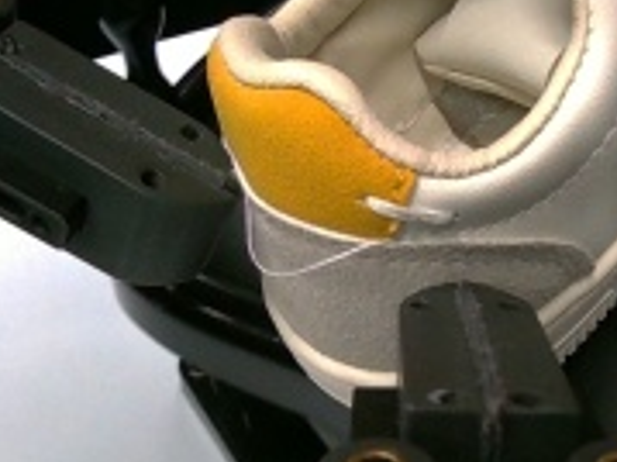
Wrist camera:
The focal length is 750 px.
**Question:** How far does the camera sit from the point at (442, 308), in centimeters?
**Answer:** about 9.9 cm

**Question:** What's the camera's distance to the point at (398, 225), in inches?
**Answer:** about 4.4 in

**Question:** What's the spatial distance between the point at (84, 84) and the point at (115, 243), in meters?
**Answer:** about 0.025 m

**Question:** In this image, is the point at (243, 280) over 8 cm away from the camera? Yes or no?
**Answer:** yes

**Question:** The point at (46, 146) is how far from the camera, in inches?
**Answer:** about 4.4 in

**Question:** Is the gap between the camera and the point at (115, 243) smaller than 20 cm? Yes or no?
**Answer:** yes

